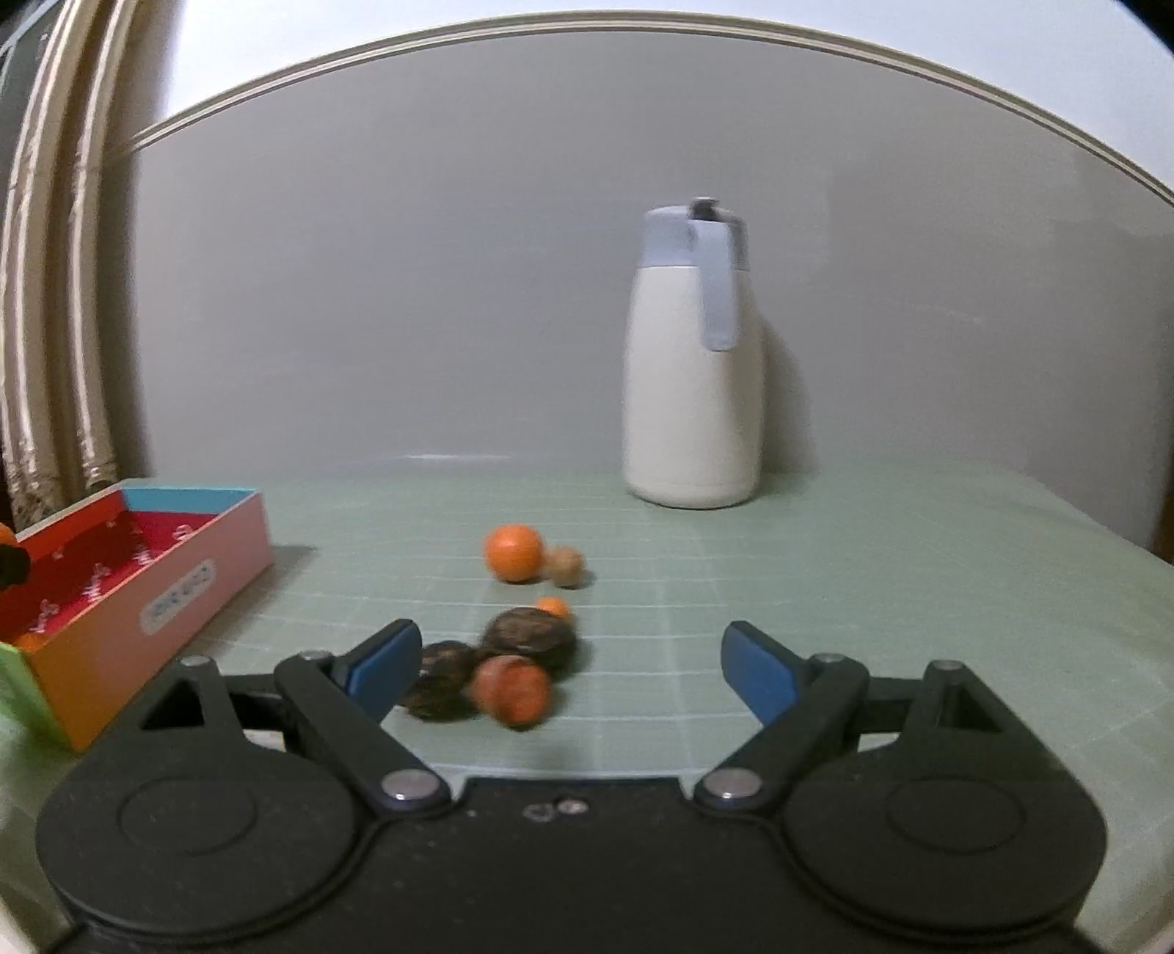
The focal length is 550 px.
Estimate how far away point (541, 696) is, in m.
0.23
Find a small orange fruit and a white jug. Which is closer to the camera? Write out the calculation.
Small orange fruit: at (511, 548), depth ≈ 34.9 cm
White jug: at (695, 329), depth ≈ 43.3 cm
Compare the depths: 34.9 < 43.3
Closer to the camera: small orange fruit
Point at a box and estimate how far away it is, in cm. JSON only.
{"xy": [140, 581], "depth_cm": 22.4}
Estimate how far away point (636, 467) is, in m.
0.51
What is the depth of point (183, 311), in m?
0.60
